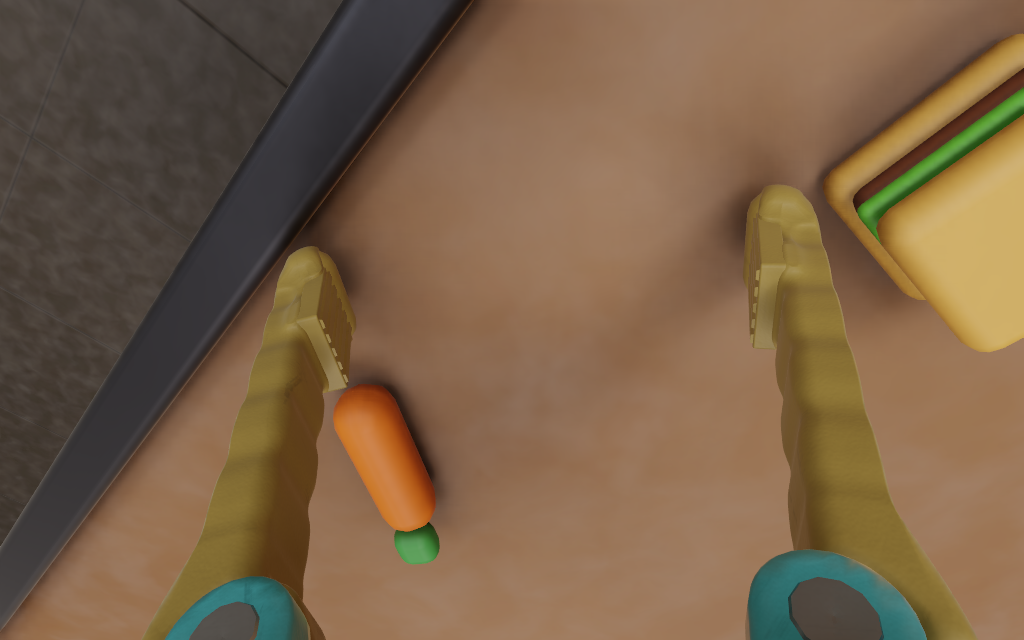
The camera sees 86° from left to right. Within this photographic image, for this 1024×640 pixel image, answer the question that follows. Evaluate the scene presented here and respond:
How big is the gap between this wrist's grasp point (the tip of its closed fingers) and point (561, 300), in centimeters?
2.4

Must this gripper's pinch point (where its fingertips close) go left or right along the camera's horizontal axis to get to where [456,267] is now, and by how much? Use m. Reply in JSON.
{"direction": "left", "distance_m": 0.027}

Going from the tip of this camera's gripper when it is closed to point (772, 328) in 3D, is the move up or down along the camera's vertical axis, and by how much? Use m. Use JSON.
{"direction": "down", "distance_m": 0.020}

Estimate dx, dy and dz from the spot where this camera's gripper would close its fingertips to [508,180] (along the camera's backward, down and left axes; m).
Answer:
(0.005, -0.025, 0.009)

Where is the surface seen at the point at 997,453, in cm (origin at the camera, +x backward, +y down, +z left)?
(-22.6, 5.5, -19.8)

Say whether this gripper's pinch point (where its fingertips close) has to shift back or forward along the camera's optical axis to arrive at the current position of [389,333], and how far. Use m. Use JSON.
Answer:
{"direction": "forward", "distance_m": 0.030}

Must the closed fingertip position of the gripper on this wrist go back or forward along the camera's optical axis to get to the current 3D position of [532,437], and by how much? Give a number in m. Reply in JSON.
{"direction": "forward", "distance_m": 0.057}

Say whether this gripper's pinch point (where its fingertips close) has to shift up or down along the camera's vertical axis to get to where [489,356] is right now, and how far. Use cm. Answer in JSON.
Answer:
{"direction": "down", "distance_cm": 3.2}

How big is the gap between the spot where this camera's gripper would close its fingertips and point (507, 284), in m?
0.019

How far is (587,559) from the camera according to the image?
0.280 meters

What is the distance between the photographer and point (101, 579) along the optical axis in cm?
31.3

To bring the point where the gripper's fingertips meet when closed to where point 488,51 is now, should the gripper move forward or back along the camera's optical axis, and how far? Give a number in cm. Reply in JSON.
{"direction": "back", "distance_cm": 2.6}

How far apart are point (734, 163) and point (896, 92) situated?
44 mm

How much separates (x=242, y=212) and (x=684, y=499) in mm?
213

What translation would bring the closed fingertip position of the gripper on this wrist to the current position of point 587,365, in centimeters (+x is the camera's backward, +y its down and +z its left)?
(-3.4, 3.6, -2.1)

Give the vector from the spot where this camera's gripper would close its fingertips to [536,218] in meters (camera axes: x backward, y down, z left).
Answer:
(-0.001, -0.014, 0.000)

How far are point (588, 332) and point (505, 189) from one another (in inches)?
2.42

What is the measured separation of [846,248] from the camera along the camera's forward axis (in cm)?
17.8

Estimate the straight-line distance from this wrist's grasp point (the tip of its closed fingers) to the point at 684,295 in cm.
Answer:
5.5

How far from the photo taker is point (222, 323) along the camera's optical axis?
189 millimetres
